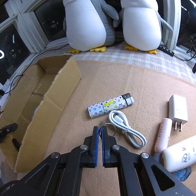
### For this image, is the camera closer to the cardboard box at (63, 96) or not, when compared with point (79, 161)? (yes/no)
no

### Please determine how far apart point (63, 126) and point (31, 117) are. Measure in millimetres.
108

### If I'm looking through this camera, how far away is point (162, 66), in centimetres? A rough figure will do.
20

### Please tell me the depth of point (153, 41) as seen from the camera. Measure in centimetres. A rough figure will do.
19

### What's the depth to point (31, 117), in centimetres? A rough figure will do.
19

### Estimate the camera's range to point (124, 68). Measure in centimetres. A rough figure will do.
21

